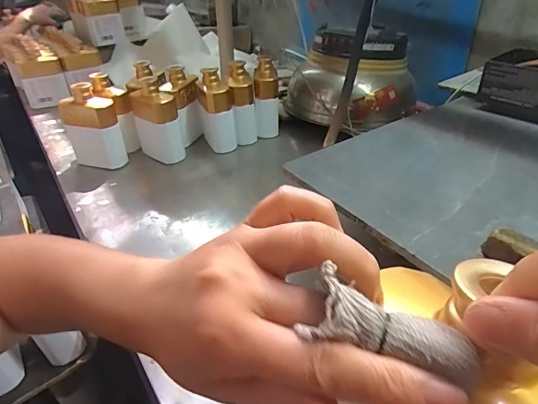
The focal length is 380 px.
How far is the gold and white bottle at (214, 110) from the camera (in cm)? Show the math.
Opposite edges: (211, 67), (221, 154)
Physical size ≈ 18.3 cm
Size in pixels = √((221 − 211)² + (154 − 67)²) = 88 px
Distance from the camera = focal length × physical size ÷ size in pixels = 380 × 18.3 ÷ 88 = 79.0 cm
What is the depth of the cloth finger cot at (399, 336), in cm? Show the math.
Opposite edges: (325, 304), (481, 375)
Physical size ≈ 6.0 cm
Size in pixels = √((481 − 325)² + (375 − 304)²) = 171 px
Distance from the camera = focal length × physical size ÷ size in pixels = 380 × 6.0 ÷ 171 = 13.3 cm
